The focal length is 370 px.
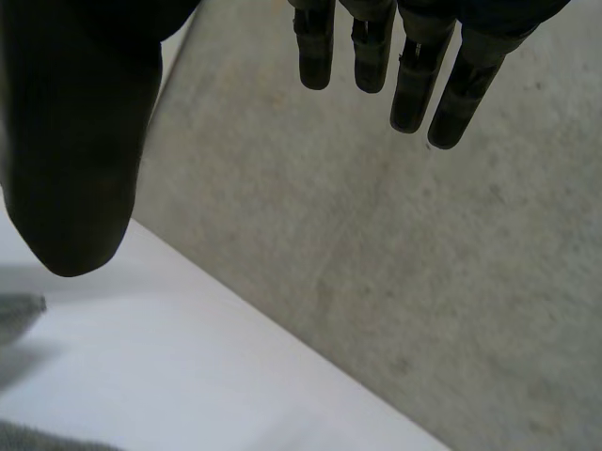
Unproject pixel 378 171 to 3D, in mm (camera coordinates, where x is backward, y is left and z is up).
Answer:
(-674, -147, 93)

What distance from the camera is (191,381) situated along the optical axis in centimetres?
46.5

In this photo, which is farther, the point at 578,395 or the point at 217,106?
the point at 217,106

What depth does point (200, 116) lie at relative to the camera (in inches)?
34.12

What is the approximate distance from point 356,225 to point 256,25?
0.500 m

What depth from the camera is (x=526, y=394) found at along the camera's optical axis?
0.552 meters

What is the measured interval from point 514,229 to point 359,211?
0.252 metres

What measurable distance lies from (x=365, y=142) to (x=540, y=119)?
27.8 cm

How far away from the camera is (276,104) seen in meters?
0.778

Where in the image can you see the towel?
[38,437]

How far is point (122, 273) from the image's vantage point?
643 millimetres

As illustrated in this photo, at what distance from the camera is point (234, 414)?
44.3 cm

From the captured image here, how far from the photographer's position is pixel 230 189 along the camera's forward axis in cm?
81.3

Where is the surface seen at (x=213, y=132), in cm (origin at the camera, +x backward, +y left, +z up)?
(-84.7, 19.3, 20.5)

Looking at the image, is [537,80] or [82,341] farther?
[537,80]

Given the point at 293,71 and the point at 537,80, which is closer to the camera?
the point at 537,80

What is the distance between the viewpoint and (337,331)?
685 mm

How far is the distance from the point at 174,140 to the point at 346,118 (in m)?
0.435
